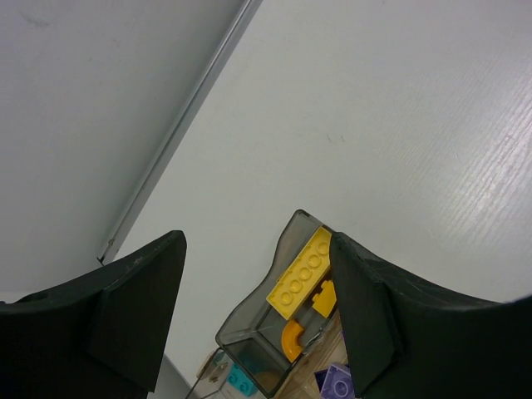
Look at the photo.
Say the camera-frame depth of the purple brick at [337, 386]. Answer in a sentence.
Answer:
Its depth is about 11.4 inches.
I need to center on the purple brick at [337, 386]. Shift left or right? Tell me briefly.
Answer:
Right, no doubt.
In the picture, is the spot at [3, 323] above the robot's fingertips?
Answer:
No.
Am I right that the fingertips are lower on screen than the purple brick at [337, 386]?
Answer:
No.
